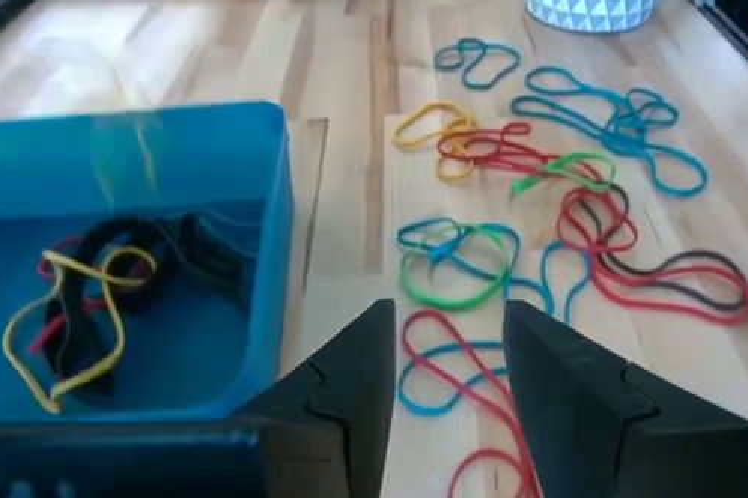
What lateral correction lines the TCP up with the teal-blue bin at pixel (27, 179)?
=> 24.7 centimeters to the left
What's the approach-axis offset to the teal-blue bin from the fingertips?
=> 19.7 centimeters
